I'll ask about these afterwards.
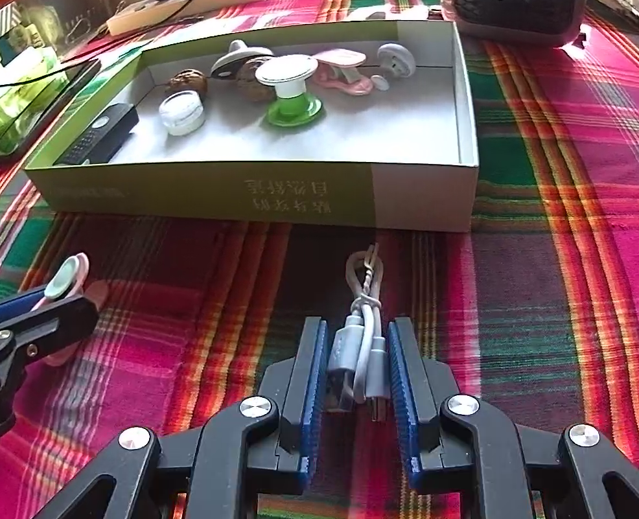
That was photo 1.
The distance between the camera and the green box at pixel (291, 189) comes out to 15.2 centimeters.
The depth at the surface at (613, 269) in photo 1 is 13.1 centimeters.
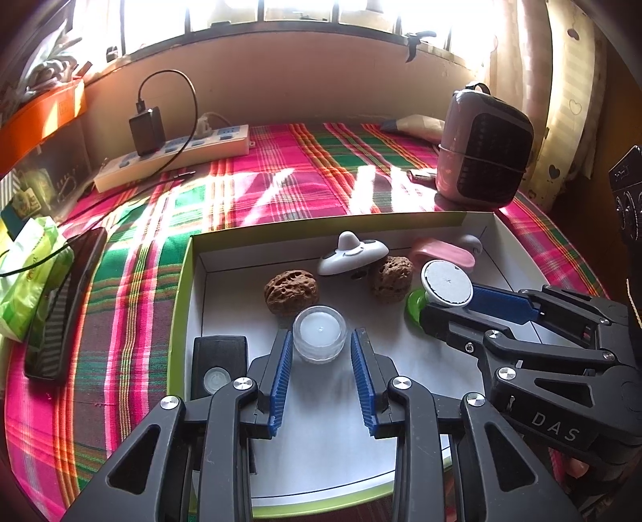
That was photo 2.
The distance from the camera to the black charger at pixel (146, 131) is 23.7 centimeters.
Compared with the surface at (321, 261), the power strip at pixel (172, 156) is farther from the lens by 11.5 centimeters.
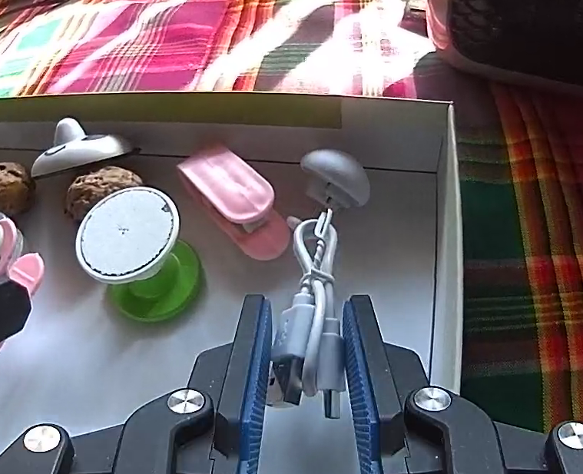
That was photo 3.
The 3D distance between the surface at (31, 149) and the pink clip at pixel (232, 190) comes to 12.9 centimeters.
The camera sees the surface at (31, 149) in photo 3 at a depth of 20.8 centimeters.
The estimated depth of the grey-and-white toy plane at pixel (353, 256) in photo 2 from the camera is 13.7 centimeters.
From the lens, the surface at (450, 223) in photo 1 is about 15.1 centimeters away.
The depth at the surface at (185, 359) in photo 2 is 10.0 centimeters.
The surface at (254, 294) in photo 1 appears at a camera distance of 15.6 centimeters.
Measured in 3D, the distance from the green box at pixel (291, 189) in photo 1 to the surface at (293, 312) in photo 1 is 4.7 centimeters.
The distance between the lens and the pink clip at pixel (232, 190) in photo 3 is 14.8 centimeters.
